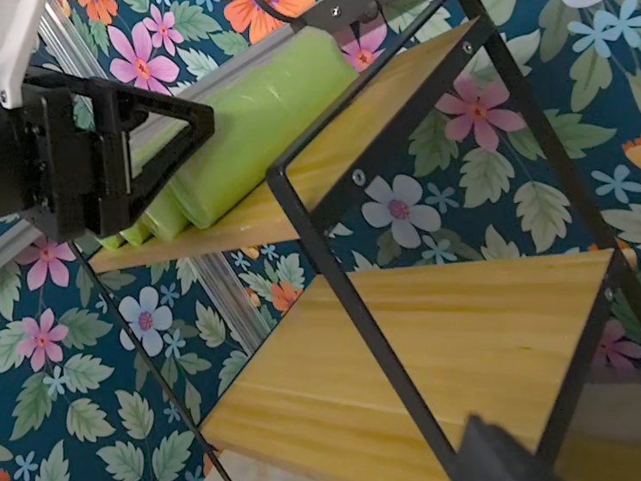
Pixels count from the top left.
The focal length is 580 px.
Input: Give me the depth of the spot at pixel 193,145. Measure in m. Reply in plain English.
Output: The depth is 0.276 m.
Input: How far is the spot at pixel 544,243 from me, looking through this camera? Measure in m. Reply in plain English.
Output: It's 0.629 m away.
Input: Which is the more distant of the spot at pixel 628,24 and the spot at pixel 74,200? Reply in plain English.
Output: That would be the spot at pixel 628,24.
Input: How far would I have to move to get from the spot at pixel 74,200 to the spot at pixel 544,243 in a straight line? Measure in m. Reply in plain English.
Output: Just about 0.498 m.
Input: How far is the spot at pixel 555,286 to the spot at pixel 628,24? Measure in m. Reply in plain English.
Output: 0.191 m
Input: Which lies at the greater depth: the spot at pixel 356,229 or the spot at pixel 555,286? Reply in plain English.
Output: The spot at pixel 356,229.
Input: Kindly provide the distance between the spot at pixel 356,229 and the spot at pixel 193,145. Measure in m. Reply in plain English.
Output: ~0.475 m
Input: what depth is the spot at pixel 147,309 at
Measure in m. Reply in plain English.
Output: Depth: 0.850 m.
